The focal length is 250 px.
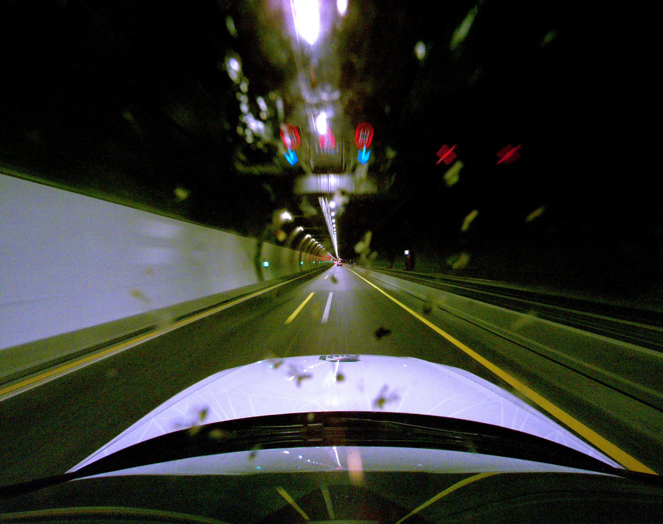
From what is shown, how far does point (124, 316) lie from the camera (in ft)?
21.6

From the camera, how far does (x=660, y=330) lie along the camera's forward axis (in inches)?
200

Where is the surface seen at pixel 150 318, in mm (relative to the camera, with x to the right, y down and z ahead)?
(-4849, 1503, 6490)

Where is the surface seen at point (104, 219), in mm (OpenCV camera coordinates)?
(-5865, -1027, 6290)

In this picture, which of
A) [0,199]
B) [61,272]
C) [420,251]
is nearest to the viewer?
[0,199]

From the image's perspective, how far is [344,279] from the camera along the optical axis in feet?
67.1

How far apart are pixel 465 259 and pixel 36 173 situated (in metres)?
23.6

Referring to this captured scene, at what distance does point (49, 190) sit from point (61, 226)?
765mm

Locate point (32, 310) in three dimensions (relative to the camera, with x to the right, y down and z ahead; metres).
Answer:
(-5.81, 0.94, 4.75)

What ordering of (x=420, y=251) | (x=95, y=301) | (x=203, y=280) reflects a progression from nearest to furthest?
(x=95, y=301)
(x=203, y=280)
(x=420, y=251)

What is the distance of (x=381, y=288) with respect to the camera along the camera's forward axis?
13.6 metres

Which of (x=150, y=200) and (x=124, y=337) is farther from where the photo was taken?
(x=150, y=200)

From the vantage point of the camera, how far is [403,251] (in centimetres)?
4023

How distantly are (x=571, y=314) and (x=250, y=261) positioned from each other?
15.9 m

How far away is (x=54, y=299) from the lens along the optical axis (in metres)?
5.16

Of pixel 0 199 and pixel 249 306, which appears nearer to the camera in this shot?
pixel 0 199

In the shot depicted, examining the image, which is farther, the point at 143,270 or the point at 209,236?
the point at 209,236

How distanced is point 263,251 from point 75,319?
1441 cm

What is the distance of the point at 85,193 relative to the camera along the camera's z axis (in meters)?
5.66

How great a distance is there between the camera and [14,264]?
460 cm

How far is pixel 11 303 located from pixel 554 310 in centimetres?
1254

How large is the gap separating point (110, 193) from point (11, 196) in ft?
6.11

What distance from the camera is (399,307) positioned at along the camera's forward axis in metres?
8.16
